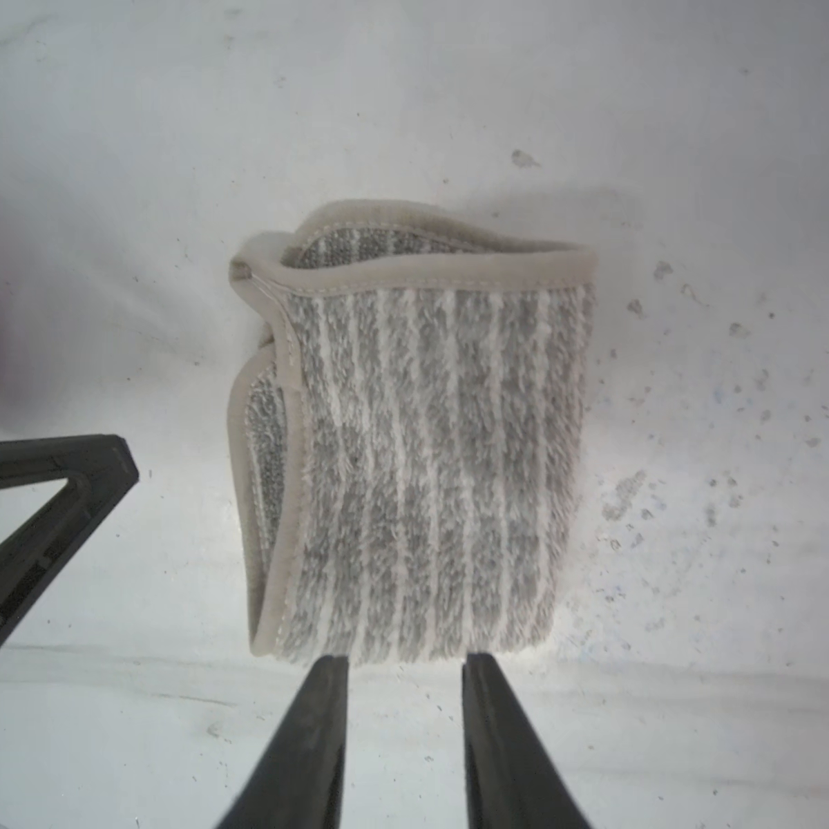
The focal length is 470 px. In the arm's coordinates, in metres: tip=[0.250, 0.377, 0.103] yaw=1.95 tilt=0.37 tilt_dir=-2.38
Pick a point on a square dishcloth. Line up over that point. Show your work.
Square dishcloth: at (426, 460)
Going straight down, the gripper lands at: (442, 539)
Error right in the image ≈ -0.005 m
Error up in the image ≈ 0.027 m
Image right, in the arm's axes = (cos(yaw), sin(yaw)) = (cos(1.95), sin(1.95)) = (-0.370, 0.929)
Image up, in the arm's axes = (-sin(yaw), cos(yaw)) = (-0.929, -0.370)
Move = error right × image right + error up × image up = -0.005 × (-0.370, 0.929) + 0.027 × (-0.929, -0.370) = (-0.023, -0.015) m
New position = tip + move = (0.250, 0.377) + (-0.023, -0.015) = (0.227, 0.362) m
Distance to move = √((-0.023)² + (-0.015)²) = 0.027 m
Lined up already (within 0.02 m)? 0.027 ≥ 0.02, so no
